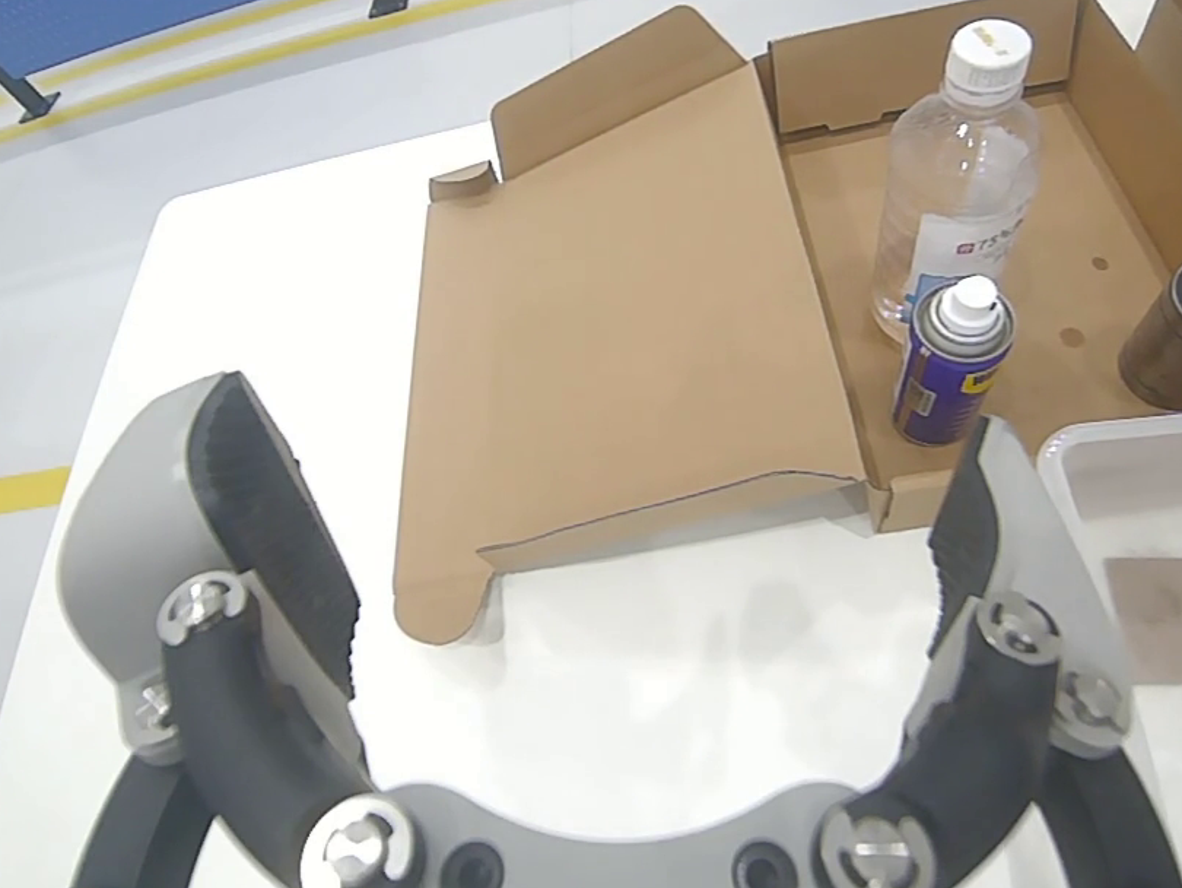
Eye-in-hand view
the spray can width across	0.039 m
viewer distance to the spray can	0.305 m
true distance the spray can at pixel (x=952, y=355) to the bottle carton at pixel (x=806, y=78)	0.262 m
